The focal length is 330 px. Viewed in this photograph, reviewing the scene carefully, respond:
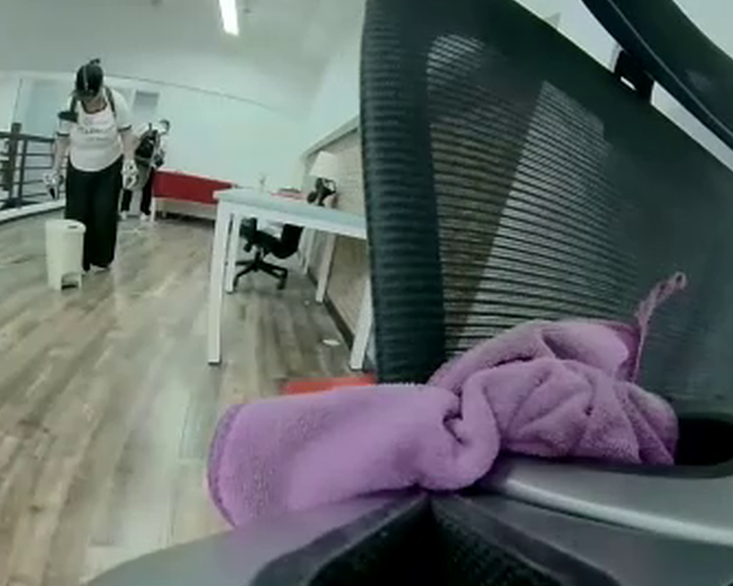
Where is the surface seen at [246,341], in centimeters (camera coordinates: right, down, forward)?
(-67.5, 26.2, 182.4)

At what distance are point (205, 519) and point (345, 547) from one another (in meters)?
0.964

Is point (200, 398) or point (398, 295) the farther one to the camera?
point (200, 398)

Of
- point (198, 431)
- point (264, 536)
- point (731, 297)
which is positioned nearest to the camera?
point (264, 536)

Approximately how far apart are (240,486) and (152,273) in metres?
3.047

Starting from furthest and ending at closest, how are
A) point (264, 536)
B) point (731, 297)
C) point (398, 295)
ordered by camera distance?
point (731, 297) > point (398, 295) > point (264, 536)

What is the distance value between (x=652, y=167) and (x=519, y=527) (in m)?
0.261

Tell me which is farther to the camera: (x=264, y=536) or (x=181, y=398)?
(x=181, y=398)

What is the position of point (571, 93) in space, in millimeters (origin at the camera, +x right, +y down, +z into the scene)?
(122, -130, 166)

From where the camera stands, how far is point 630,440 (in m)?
0.088

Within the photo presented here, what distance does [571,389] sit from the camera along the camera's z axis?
98 millimetres

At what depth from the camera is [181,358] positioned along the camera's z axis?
150.3cm

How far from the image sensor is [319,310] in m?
2.581

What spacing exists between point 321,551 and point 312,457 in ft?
0.106

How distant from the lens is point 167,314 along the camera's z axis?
6.289 ft

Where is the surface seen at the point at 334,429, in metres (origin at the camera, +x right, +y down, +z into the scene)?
(-0.011, 0.041, 0.096)

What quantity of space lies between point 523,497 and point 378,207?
0.116 meters

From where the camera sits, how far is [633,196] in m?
0.177

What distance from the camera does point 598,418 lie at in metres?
0.092

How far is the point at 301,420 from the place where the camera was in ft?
0.323

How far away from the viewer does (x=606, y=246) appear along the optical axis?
16.8cm

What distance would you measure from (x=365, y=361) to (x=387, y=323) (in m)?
1.636

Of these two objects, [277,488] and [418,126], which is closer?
[277,488]
